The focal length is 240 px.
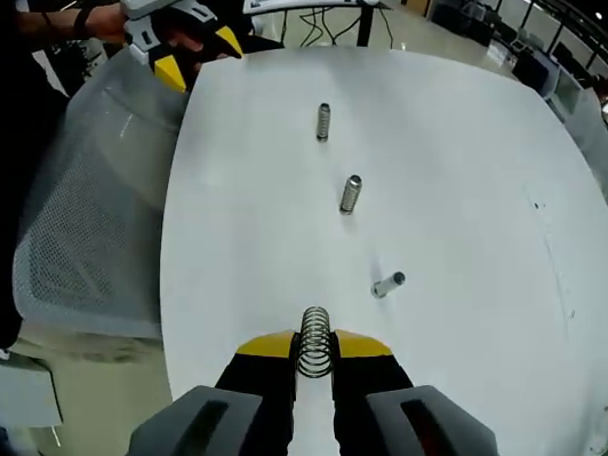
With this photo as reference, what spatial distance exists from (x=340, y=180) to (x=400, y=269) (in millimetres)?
128

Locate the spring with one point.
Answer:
(314, 357)

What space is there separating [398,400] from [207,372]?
0.216m

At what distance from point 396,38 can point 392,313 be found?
3.235m

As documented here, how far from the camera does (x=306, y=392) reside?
0.193m

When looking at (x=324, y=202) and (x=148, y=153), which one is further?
(x=148, y=153)

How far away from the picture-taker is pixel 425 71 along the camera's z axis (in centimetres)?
43.0

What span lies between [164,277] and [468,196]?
0.407m

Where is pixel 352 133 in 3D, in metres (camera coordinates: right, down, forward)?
(0.070, -0.137, 0.326)

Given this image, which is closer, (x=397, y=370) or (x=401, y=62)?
(x=397, y=370)

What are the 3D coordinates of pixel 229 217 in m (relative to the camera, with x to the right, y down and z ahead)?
(-0.087, -0.012, 0.271)

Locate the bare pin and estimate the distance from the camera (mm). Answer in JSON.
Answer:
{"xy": [389, 285], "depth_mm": 193}

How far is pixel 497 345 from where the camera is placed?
198 mm

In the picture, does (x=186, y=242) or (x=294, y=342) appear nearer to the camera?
(x=294, y=342)

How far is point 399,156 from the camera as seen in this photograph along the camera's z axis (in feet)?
1.014

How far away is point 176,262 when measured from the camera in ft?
0.815

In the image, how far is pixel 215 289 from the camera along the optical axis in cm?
23.6

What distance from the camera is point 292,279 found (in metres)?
0.241

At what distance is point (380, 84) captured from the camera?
388 mm
